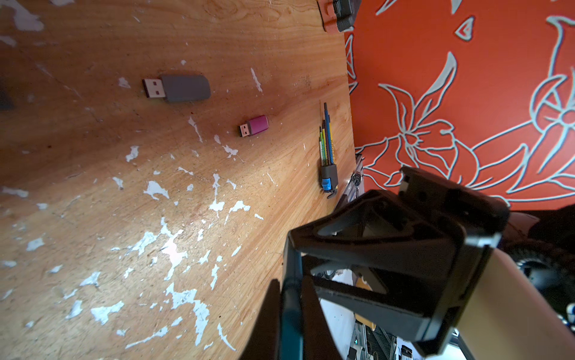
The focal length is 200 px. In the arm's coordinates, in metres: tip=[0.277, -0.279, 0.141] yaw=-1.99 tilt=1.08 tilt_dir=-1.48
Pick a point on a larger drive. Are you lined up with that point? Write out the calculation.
Larger drive: at (177, 88)
Spot straight below the gripper: (160, 242)
Offset right in the picture ≈ 0.008 m
Offset up in the picture ≈ 0.112 m
Picture right, in the arm's axes = (cos(yaw), sin(yaw)) = (cos(-1.99), sin(-1.99)) = (-0.407, -0.913)
Picture up, in the arm's axes = (-sin(yaw), cos(yaw)) = (0.913, -0.407)
Move = offset right · picture right + offset up · picture up = 0.008 · (-0.407, -0.913) + 0.112 · (0.913, -0.407) = (0.099, -0.053) m
Goal = tip + move = (0.277, -0.279) + (0.099, -0.053) = (0.376, -0.332) m
Distance to move = √(0.099² + (-0.053)²) = 0.112 m
Lined up (within 0.02 m)? 0.112 ≥ 0.02, so no
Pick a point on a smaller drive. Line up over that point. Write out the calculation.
Smaller drive: at (255, 126)
Spot straight below the gripper: (160, 242)
Offset right in the picture ≈ 0.097 m
Offset up in the picture ≈ 0.100 m
Picture right, in the arm's axes = (cos(yaw), sin(yaw)) = (cos(-1.99), sin(-1.99)) = (-0.407, -0.913)
Picture up, in the arm's axes = (-sin(yaw), cos(yaw)) = (0.913, -0.407)
Move = offset right · picture right + offset up · picture up = 0.097 · (-0.407, -0.913) + 0.100 · (0.913, -0.407) = (0.052, -0.129) m
Goal = tip + move = (0.277, -0.279) + (0.052, -0.129) = (0.329, -0.408) m
Distance to move = √(0.052² + (-0.129)²) = 0.139 m
Lined up before the move (within 0.02 m)? 0.139 ≥ 0.02, so no
